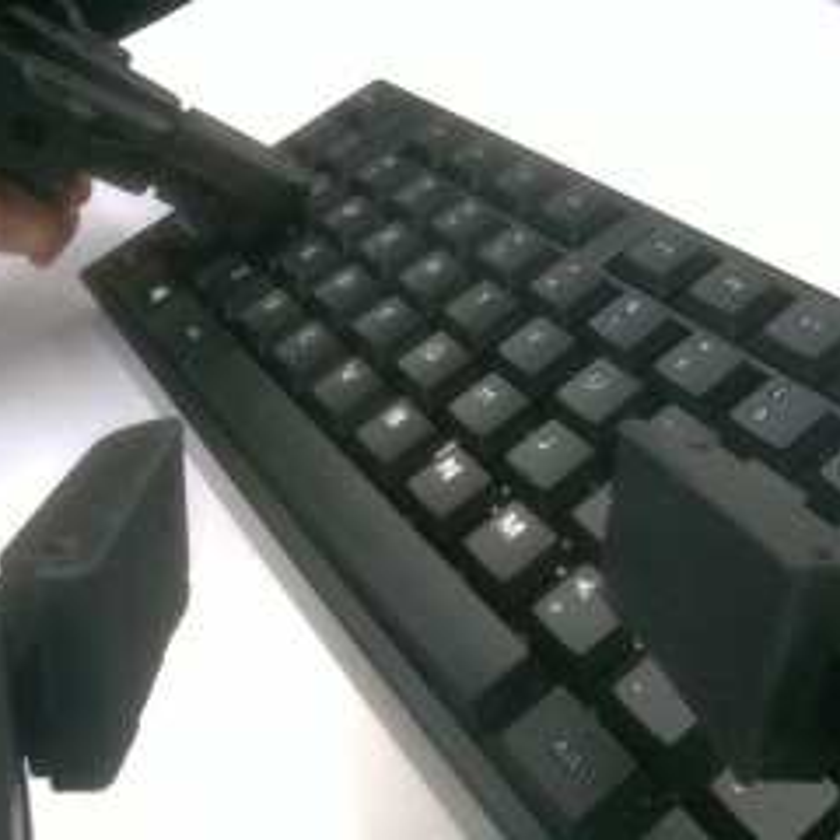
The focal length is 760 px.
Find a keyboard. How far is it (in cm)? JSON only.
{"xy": [404, 358], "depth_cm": 18.3}
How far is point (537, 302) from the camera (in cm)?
18.6
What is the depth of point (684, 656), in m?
0.08
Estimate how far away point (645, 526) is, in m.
0.09
